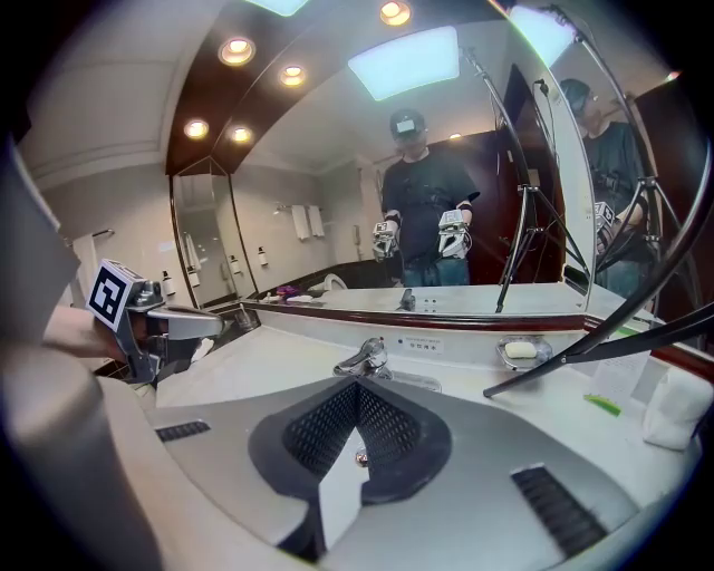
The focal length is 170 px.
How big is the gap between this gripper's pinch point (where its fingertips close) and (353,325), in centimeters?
37.5

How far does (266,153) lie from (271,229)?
80.5 centimetres

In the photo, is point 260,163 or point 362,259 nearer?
point 260,163

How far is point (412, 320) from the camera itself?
375 mm

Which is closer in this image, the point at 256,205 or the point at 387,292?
the point at 387,292

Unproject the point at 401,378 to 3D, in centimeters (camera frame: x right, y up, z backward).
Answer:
(9.6, -20.7, -35.2)

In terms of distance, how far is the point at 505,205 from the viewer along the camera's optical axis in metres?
0.941

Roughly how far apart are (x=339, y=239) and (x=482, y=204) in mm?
1550

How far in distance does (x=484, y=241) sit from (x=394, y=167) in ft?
2.868

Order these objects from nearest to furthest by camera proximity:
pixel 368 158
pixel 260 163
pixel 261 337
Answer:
1. pixel 261 337
2. pixel 260 163
3. pixel 368 158

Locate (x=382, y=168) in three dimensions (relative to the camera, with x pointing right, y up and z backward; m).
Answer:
(0.278, 1.436, -1.757)

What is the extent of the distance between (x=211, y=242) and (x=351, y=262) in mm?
1486

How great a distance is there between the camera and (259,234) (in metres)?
1.337

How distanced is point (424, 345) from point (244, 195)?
1.714 meters

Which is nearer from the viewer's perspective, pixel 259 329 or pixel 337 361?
pixel 337 361

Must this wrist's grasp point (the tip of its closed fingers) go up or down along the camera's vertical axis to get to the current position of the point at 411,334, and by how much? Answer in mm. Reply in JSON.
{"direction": "down", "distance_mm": 56}

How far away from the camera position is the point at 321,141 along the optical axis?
1.396m

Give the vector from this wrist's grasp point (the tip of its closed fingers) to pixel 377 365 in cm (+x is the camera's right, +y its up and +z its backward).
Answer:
(4.4, -10.1, -21.2)

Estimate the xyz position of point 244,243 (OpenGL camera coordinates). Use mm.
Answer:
(-965, 381, -1240)

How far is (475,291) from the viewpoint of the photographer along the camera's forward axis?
68.8 cm

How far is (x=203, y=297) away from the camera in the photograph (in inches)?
39.61

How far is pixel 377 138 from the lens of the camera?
153.4 centimetres

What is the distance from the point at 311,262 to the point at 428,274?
132.9 centimetres

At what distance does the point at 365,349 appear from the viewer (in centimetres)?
33.0

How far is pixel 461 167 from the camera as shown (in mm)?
661

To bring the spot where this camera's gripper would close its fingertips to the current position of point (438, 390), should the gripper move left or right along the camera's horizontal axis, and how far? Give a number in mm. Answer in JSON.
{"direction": "right", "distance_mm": 170}

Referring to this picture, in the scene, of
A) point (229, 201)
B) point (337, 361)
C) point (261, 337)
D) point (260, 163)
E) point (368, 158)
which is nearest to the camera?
point (337, 361)
